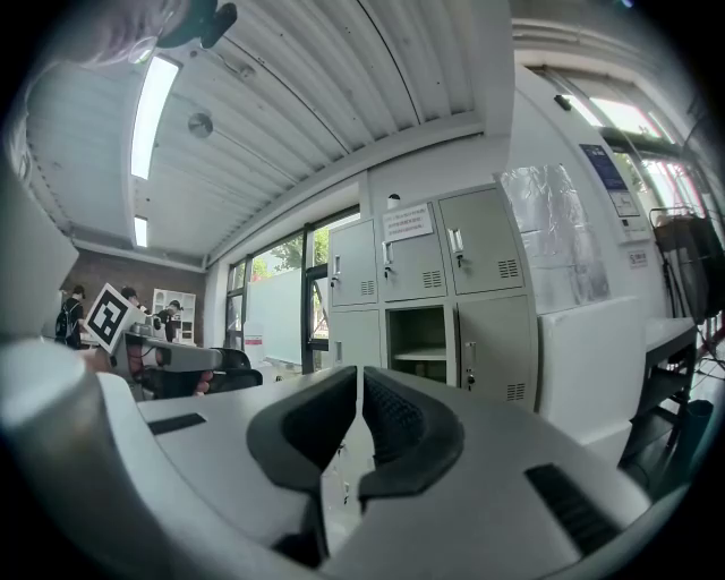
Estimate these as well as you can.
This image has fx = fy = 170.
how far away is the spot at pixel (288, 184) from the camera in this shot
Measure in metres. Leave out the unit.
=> 1.85
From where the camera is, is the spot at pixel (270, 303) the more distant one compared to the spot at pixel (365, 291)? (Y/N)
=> Y
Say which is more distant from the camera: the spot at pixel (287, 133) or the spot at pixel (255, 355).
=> spot at pixel (255, 355)
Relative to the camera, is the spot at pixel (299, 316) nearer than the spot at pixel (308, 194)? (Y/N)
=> N
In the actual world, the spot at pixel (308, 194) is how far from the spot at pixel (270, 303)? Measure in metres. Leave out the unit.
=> 1.71
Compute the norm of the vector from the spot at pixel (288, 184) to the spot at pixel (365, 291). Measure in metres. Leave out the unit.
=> 1.90
